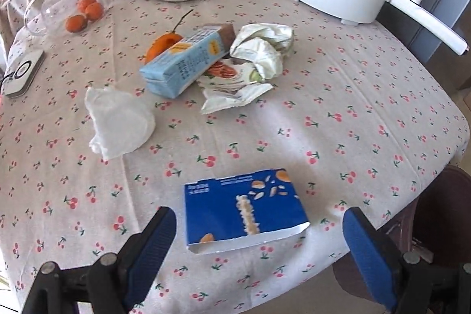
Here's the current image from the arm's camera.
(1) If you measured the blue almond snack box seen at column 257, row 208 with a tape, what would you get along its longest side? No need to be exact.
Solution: 9 cm
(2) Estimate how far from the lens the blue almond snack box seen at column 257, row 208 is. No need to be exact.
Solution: 18 cm
